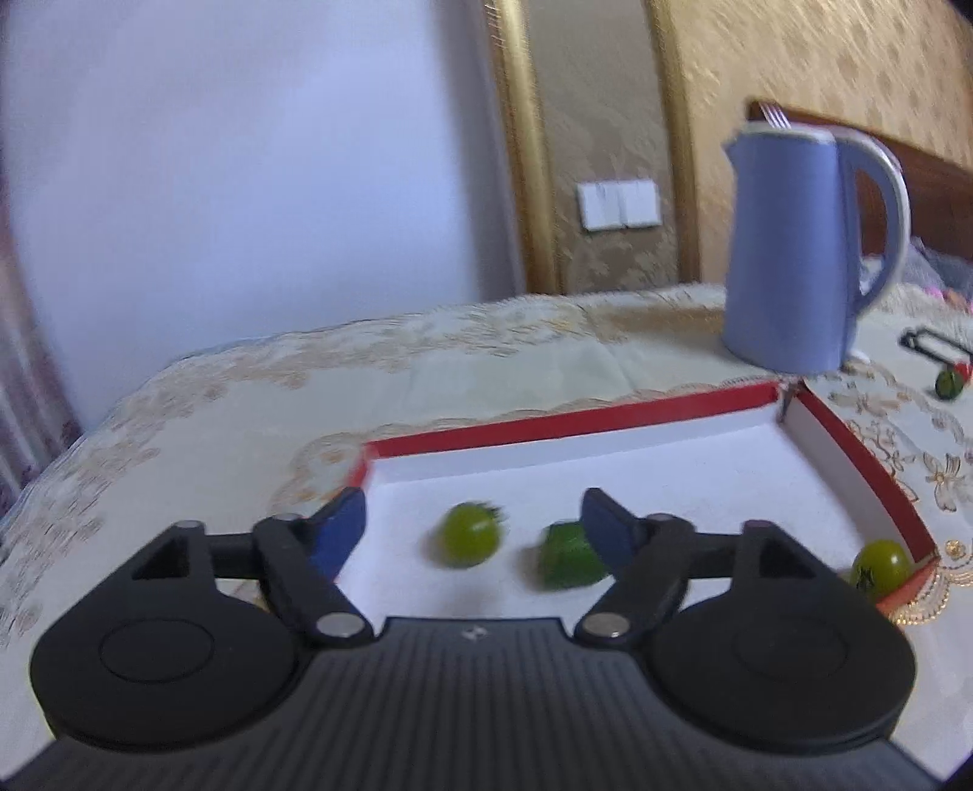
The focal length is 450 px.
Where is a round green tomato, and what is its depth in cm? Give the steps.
Position in the image: (469, 534)
Edges: (438, 535), (501, 535)
Size in the image = 501 - 438 = 63 px
Real size ≈ 3.3 cm
Depth = focal length × real size / size in the image = 450 × 3.3 / 63 = 23.6 cm
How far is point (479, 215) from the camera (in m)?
0.883
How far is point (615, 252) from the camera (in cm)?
86.5
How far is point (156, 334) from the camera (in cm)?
85.7
